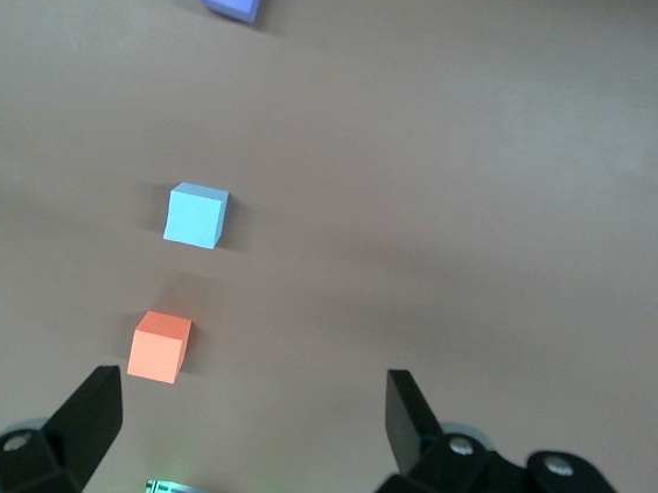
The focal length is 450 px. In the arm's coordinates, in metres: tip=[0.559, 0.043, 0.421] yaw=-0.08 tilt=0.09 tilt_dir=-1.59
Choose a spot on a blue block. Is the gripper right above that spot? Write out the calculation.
Blue block: pixel (197, 206)
Where the gripper would land: (273, 195)
Error right in the image ≈ -0.086 m
Error up in the image ≈ -0.002 m
Image right, in the arm's axes = (cos(yaw), sin(yaw)) = (cos(-0.08), sin(-0.08)) = (0.997, -0.080)
Image up, in the arm's axes = (-sin(yaw), cos(yaw)) = (0.080, 0.997)
Move = error right × image right + error up × image up = -0.086 × (0.997, -0.080) + (-0.002) × (0.080, 0.997) = (-0.086, 0.005) m
New position = tip + move = (0.559, 0.043) + (-0.086, 0.005) = (0.473, 0.048) m
Length of the move = √((-0.086)² + 0.005²) = 0.086 m
Lined up (within 0.02 m)? 0.086 ≥ 0.02, so no
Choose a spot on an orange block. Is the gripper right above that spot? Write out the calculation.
Orange block: pixel (161, 335)
Where the gripper would land: (273, 195)
Error right in the image ≈ -0.144 m
Error up in the image ≈ -0.169 m
Image right, in the arm's axes = (cos(yaw), sin(yaw)) = (cos(-0.08), sin(-0.08)) = (0.997, -0.080)
Image up, in the arm's axes = (-sin(yaw), cos(yaw)) = (0.080, 0.997)
Move = error right × image right + error up × image up = -0.144 × (0.997, -0.080) + (-0.169) × (0.080, 0.997) = (-0.157, -0.157) m
New position = tip + move = (0.559, 0.043) + (-0.157, -0.157) = (0.402, -0.114) m
Length of the move = √((-0.157)² + (-0.157)²) = 0.222 m
Lined up (within 0.02 m)? 0.222 ≥ 0.02, so no
